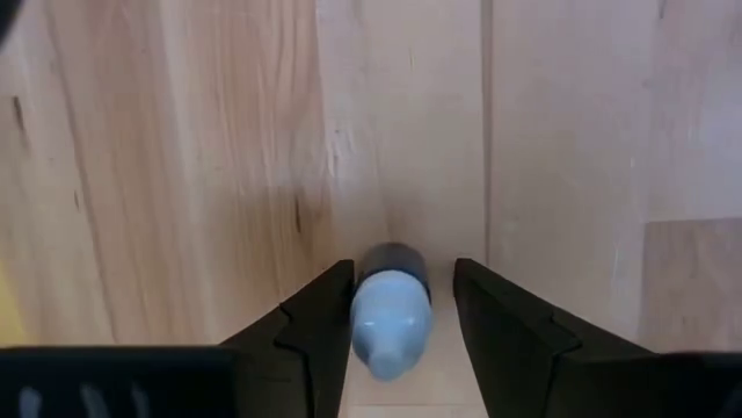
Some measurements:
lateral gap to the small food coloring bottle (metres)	left by 0.006
